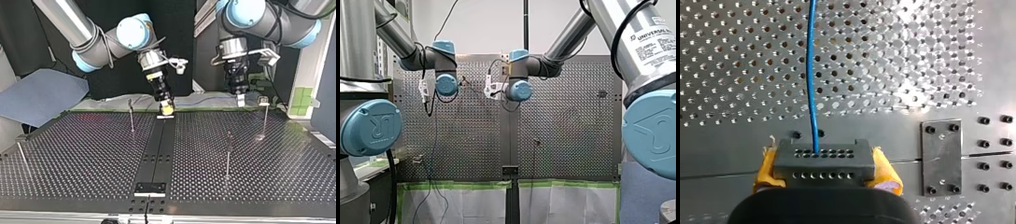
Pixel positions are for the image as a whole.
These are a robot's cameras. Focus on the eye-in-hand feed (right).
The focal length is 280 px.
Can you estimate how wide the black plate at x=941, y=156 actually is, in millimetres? Approximately 51mm
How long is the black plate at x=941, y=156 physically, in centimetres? Approximately 9.8cm
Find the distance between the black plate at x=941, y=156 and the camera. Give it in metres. Approximately 0.362m
